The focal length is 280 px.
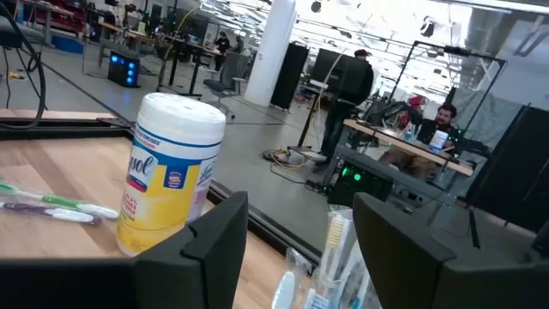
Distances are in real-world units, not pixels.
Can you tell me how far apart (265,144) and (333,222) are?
13.231 feet

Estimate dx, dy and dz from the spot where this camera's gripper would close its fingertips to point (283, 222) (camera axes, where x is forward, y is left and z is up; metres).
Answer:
(2.230, -0.065, -0.543)

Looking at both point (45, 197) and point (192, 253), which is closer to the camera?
point (192, 253)

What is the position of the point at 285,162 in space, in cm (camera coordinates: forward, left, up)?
(373.4, -14.4, -9.4)

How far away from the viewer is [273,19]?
5593mm

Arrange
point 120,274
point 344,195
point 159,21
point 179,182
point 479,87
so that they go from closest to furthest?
point 120,274, point 179,182, point 344,195, point 479,87, point 159,21

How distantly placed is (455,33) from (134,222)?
583.6cm

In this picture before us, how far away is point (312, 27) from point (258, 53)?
1193mm

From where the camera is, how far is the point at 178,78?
18.300 ft

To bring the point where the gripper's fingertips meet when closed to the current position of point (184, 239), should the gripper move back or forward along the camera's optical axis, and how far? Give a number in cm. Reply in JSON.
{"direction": "back", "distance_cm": 4.1}

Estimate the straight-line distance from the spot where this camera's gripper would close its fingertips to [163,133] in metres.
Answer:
0.249

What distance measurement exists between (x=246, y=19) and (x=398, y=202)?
4.478m

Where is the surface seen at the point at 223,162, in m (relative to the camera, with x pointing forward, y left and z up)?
(3.090, 0.563, -0.078)

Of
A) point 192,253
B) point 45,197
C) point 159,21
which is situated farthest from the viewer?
point 159,21

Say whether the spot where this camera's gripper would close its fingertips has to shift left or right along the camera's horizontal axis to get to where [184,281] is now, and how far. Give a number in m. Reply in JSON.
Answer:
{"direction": "left", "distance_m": 0.027}

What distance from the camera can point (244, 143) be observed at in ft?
12.991

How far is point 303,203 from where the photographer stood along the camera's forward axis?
279.4 cm

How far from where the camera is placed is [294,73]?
611.8 centimetres

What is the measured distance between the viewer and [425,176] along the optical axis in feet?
9.872

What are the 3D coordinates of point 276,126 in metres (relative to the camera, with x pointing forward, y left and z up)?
(5.506, -0.044, 0.570)

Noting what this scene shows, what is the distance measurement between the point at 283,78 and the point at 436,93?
10.063 ft

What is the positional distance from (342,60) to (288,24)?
2602 millimetres

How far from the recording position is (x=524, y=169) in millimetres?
4111

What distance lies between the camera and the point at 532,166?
4065mm

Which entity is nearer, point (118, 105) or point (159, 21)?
point (118, 105)

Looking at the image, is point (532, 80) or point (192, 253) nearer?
point (192, 253)

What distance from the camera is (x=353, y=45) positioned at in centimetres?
527.6
